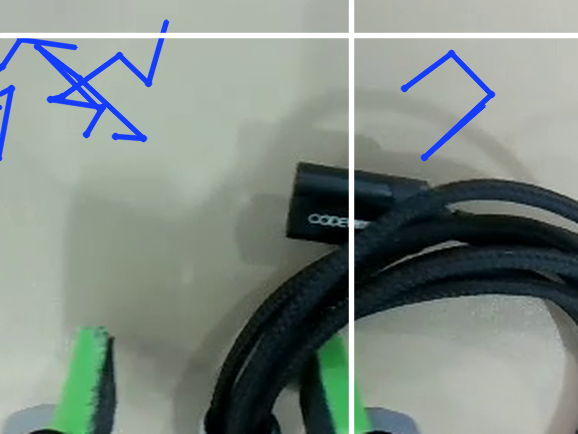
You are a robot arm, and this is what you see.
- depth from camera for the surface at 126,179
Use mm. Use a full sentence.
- In this image, the depth of the surface at 126,179 is roughly 147mm.
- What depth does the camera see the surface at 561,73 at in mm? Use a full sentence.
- From where the picture was taken, the surface at 561,73 is about 143mm away.
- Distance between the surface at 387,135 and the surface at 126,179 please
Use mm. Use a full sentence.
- Between the surface at 387,135 and the surface at 126,179, the distance is 62mm.
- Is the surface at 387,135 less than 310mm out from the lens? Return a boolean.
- True
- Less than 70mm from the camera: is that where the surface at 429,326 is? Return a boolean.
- False
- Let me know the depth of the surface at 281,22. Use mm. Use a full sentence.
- In camera coordinates, the surface at 281,22 has a depth of 138mm.
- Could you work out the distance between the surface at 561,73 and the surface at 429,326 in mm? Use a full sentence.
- Measured point to point, the surface at 561,73 and the surface at 429,326 are 70mm apart.
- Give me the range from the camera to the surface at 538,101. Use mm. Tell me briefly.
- The surface at 538,101 is at a depth of 145mm.
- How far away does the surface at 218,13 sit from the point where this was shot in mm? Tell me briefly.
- The depth of the surface at 218,13 is 137mm.
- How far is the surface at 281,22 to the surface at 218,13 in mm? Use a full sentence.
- The segment joining the surface at 281,22 and the surface at 218,13 has a length of 14mm.
